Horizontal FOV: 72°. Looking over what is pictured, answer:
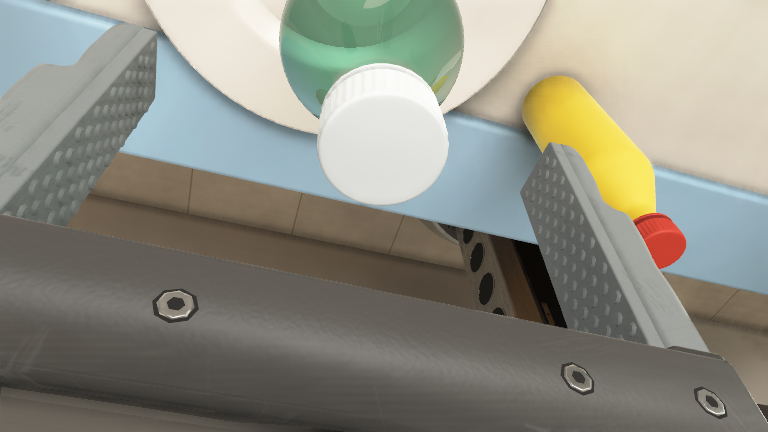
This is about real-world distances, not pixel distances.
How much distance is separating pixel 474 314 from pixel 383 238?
1509mm

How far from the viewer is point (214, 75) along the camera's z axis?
0.325 meters

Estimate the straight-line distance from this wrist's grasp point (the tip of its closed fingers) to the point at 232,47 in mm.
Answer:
201

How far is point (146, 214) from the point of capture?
143.9 centimetres

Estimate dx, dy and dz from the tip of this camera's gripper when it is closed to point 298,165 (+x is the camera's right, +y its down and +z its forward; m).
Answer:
(-0.054, -0.009, 0.224)

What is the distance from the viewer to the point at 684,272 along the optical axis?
17.89 inches

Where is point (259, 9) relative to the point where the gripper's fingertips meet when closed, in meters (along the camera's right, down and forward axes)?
(-0.067, -0.096, 0.162)

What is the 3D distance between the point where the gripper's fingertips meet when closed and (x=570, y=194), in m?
0.061

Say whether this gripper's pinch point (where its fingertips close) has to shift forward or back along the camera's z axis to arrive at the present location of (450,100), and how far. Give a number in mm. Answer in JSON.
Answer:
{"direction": "forward", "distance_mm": 192}

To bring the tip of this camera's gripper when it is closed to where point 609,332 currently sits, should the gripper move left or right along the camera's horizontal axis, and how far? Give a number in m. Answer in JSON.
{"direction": "right", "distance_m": 0.054}

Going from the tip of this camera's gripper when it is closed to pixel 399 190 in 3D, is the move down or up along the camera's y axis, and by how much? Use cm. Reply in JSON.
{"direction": "down", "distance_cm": 2.1}

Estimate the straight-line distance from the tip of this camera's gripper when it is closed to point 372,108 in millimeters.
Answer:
31

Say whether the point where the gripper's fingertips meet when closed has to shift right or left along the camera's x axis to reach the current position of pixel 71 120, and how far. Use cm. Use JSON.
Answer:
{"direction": "left", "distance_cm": 5.0}

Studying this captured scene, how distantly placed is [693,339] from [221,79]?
0.974 ft

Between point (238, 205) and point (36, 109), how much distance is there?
1.432 metres

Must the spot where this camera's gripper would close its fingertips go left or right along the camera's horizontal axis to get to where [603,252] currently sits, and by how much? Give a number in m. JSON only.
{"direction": "right", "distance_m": 0.057}

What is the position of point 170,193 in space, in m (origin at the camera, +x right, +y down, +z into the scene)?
(-0.590, -0.062, 1.450)

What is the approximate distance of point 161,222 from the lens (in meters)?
1.432

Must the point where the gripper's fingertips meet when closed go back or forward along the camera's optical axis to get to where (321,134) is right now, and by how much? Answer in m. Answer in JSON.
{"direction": "back", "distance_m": 0.027}

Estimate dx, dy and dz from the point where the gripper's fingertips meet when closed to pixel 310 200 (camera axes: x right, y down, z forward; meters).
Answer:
(-0.201, -0.017, 1.336)
